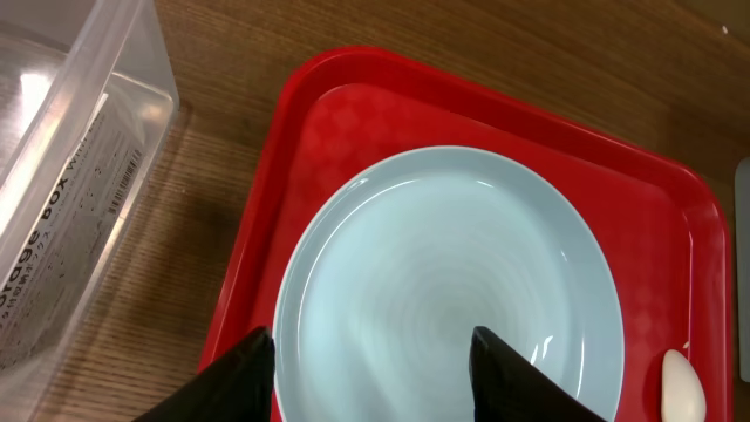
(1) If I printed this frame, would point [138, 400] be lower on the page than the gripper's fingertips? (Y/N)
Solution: Y
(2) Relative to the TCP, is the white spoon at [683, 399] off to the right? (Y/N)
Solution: Y
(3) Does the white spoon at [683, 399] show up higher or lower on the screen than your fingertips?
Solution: lower
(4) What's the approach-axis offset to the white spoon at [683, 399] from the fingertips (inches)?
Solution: 3.3 inches
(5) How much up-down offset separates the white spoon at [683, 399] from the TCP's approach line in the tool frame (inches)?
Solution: down 5.0 inches
